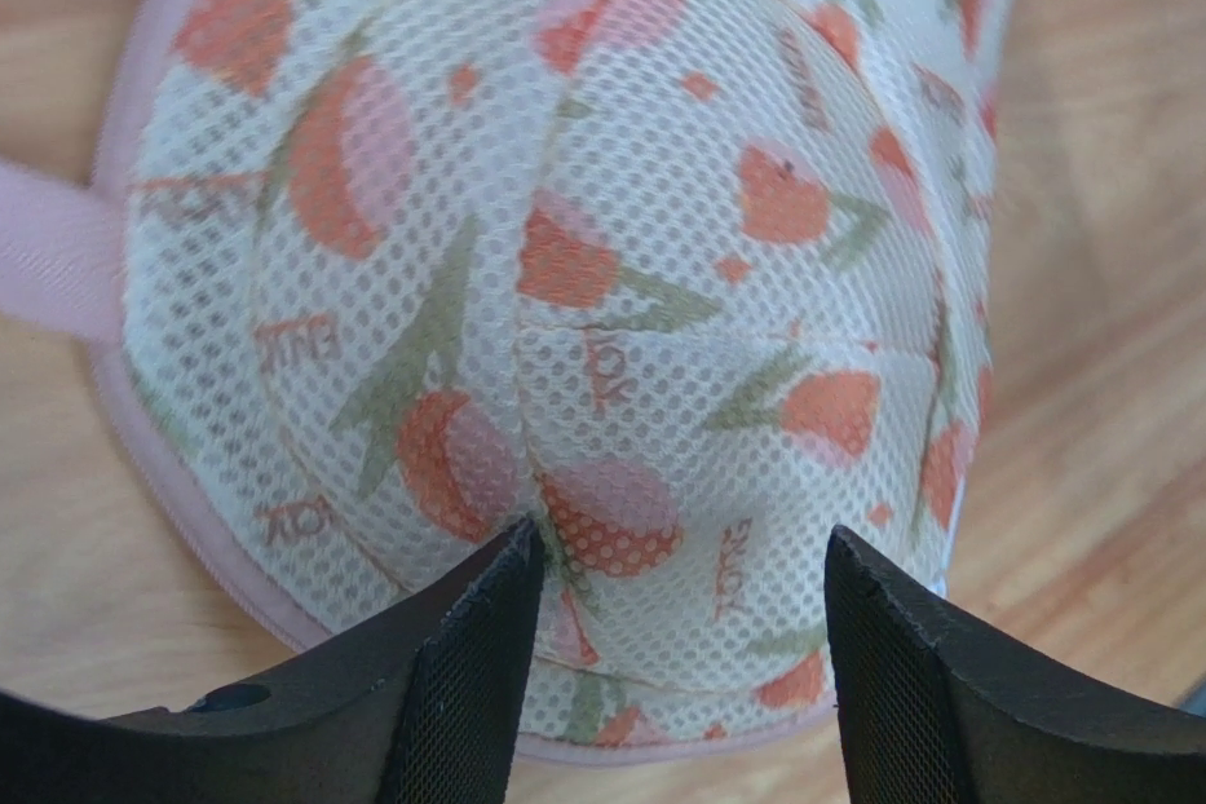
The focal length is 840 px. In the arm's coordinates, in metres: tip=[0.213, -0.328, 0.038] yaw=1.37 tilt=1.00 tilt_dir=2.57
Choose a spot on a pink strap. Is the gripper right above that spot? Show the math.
Pink strap: pixel (18, 233)
Spot straight below the gripper: (678, 550)
Error right in the picture ~ -0.100 m
Error up in the picture ~ 0.049 m
Picture right, in the arm's axes = (cos(yaw), sin(yaw)) = (cos(1.37), sin(1.37)) = (0.199, 0.980)
Picture up, in the arm's axes = (-sin(yaw), cos(yaw)) = (-0.980, 0.199)
Move = error right * picture right + error up * picture up = -0.100 * (0.199, 0.980) + 0.049 * (-0.980, 0.199) = (-0.068, -0.088) m
New position = tip + move = (0.213, -0.328) + (-0.068, -0.088) = (0.145, -0.416) m
Length of the move = sqrt((-0.068)**2 + (-0.088)**2) = 0.111 m
Lined up (within 0.02 m)? 0.111 >= 0.02, so no
